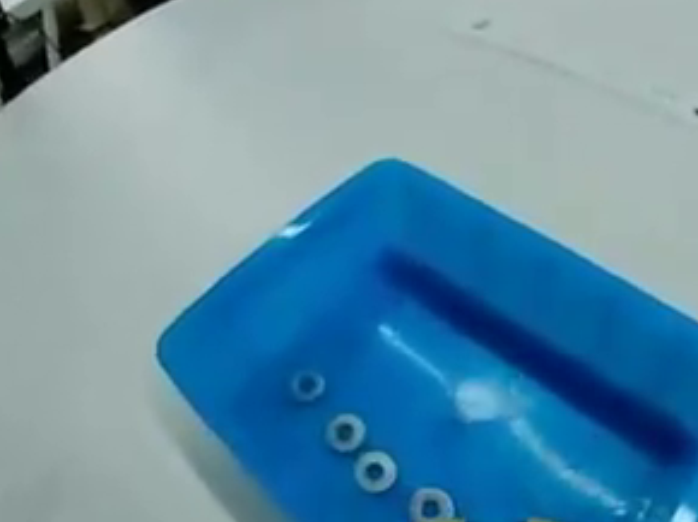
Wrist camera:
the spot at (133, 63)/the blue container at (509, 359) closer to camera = blue container at (509, 359)
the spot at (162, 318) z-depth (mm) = 247
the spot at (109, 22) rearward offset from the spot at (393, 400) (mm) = 2079
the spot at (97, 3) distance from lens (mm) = 2206
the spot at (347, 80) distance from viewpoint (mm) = 363
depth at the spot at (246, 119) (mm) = 353
